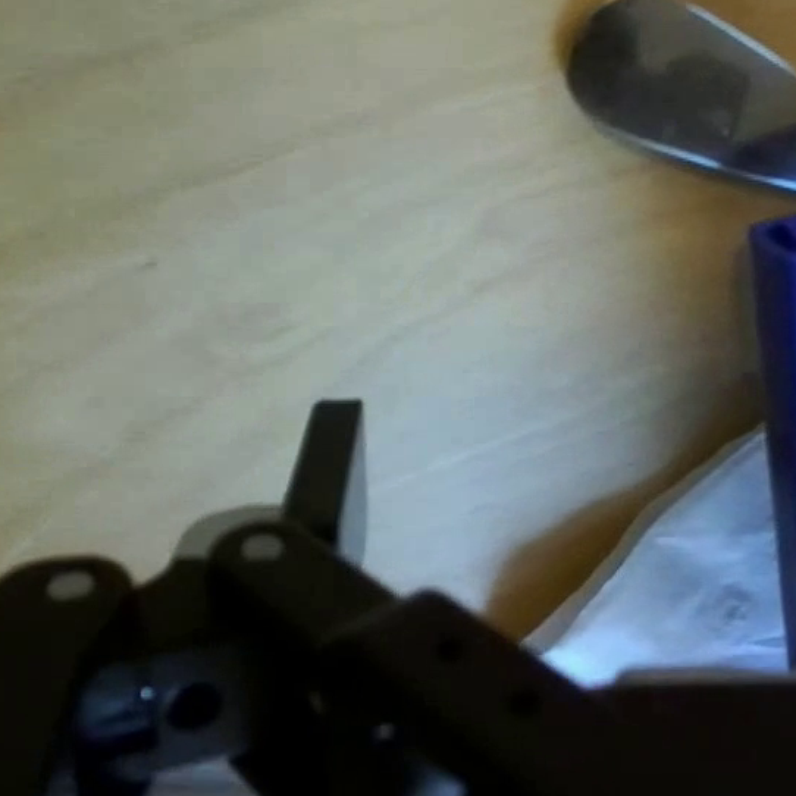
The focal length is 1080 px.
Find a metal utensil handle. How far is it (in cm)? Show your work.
Location: (715, 93)
Endpoints: (723, 173), (780, 58)
Span in pixels = √((780 − 723)² + (173 − 58)²) = 128 px
Physical span ≈ 2.3 cm
Depth = focal length × physical span ÷ span in pixels = 1080 × 2.3 ÷ 128 = 19.4 cm
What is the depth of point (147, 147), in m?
0.184
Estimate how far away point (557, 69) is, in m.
0.187
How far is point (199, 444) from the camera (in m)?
0.217
